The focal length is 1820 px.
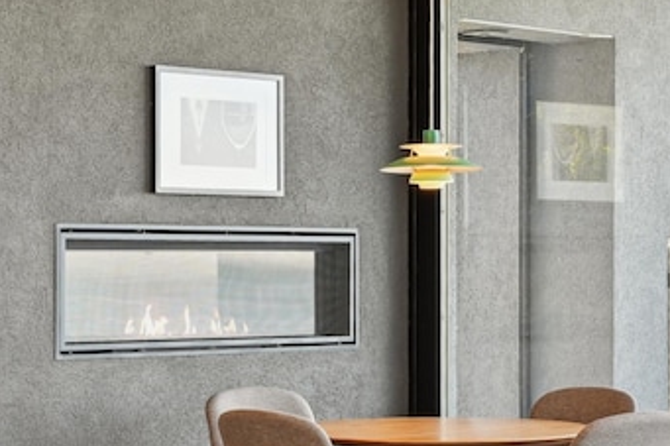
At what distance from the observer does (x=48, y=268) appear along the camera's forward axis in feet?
18.7

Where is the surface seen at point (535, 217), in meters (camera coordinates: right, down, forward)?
(0.70, -0.02, 6.37)

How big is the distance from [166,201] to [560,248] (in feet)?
4.50

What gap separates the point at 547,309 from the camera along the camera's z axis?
20.8 ft

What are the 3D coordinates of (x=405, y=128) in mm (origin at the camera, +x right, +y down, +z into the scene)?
(260, -347, 6725)

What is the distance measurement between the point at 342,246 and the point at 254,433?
1899mm

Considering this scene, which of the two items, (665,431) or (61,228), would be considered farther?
(61,228)

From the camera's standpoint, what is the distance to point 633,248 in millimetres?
6034

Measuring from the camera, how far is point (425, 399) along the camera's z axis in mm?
6656

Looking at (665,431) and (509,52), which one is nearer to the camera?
(665,431)

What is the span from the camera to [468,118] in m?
6.57

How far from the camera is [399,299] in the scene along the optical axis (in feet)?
22.0

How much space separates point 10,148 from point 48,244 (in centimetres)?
32

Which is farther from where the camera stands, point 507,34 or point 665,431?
point 507,34

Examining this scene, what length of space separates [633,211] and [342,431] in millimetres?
1439

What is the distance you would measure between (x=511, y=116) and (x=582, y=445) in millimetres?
2113

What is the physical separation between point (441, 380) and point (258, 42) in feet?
4.58

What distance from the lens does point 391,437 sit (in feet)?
16.5

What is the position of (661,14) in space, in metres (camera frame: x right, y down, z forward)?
(1.06, -0.68, 5.97)

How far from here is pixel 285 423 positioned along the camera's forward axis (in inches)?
183

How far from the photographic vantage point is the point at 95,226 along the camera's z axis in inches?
228
